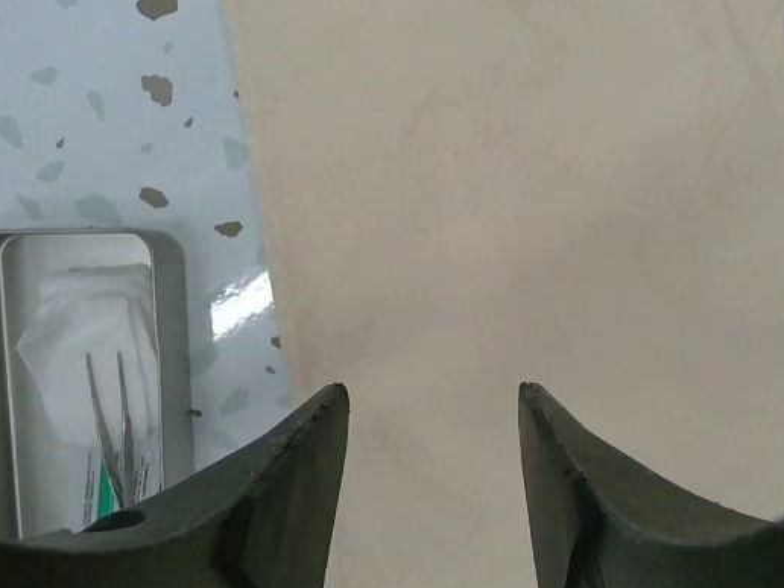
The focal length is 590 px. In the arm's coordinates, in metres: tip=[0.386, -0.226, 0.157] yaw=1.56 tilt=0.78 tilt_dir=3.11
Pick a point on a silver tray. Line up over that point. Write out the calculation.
Silver tray: pixel (9, 382)
Where the gripper would land: (441, 327)
Offset right in the picture ≈ -0.207 m
Offset up in the picture ≈ -0.026 m
Picture right, in the arm's axes = (cos(yaw), sin(yaw)) = (cos(1.56), sin(1.56)) = (0.011, 1.000)
Picture up, in the arm's axes = (-sin(yaw), cos(yaw)) = (-1.000, 0.011)
Move = offset right · picture right + offset up · picture up = -0.207 · (0.011, 1.000) + (-0.026) · (-1.000, 0.011) = (0.024, -0.207) m
New position = tip + move = (0.386, -0.226) + (0.024, -0.207) = (0.410, -0.433) m
Length of the move = √(0.024² + (-0.207)²) = 0.208 m
Lined up before moving (within 0.02 m)? 0.208 ≥ 0.02, so no
